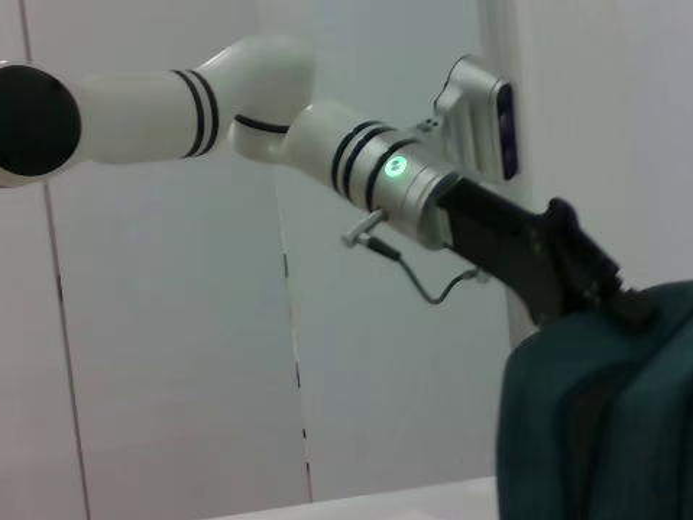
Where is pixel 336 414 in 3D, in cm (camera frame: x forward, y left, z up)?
(165.9, 1.9, -29.3)

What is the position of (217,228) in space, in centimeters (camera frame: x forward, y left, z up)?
(164.6, 24.0, 6.0)

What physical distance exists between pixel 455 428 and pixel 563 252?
1.18 m

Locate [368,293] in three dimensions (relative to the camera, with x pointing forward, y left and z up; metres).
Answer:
(1.625, -0.040, -0.062)

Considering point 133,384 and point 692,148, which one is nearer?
point 692,148

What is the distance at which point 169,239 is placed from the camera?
1641 millimetres

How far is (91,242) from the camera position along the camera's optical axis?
1.63 metres

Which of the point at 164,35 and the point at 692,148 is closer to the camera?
the point at 692,148

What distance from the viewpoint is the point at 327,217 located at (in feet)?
5.33

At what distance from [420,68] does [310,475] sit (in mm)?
789

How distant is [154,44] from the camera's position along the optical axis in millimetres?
1622

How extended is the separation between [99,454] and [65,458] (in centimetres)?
5.9

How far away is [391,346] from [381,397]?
99mm

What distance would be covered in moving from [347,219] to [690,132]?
31.78 inches

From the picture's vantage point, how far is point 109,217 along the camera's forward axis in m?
1.63

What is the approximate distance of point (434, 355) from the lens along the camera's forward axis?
1.62 metres

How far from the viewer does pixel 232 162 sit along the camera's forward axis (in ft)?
5.39

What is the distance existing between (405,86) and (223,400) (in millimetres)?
677

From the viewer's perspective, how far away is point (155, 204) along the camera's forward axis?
64.44 inches

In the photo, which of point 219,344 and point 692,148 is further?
point 219,344

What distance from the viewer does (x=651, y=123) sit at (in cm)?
96.5
